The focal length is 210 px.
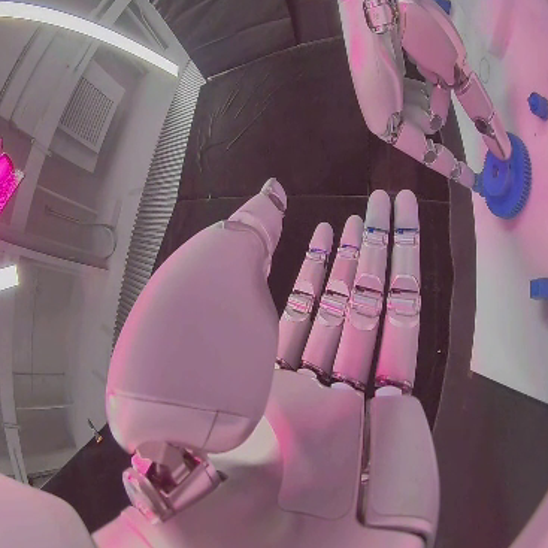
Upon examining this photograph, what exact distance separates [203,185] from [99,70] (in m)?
1.617

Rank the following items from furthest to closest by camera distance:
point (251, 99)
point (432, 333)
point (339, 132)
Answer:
point (251, 99) → point (339, 132) → point (432, 333)

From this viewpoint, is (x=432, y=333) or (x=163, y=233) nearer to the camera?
(x=432, y=333)

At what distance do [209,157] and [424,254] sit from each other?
1098 millimetres

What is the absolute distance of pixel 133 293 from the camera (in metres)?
1.180

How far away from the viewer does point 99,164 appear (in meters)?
1.321

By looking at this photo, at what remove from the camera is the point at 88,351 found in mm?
1241

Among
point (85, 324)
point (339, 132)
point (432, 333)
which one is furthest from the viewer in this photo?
point (85, 324)

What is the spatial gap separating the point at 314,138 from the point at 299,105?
19.7 centimetres

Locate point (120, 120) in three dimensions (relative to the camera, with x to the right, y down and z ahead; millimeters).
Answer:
(-1489, -1186, 1364)

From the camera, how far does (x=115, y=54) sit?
40.70 inches

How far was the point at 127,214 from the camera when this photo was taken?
135.9 cm

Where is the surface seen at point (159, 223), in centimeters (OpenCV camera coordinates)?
(-75.6, -26.0, 117.2)

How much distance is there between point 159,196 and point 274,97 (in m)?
0.928

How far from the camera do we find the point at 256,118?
0.936m

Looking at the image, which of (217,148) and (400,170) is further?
(217,148)

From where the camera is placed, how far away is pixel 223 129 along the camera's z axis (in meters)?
1.022

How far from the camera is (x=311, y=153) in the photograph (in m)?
0.794

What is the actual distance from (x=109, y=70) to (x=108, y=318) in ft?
6.262

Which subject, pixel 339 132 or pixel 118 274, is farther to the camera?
pixel 118 274

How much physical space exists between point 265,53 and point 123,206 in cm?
146.8

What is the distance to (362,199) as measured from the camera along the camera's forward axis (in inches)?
27.24

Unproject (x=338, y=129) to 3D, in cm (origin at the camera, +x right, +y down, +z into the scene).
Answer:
(28.7, -49.3, 75.9)
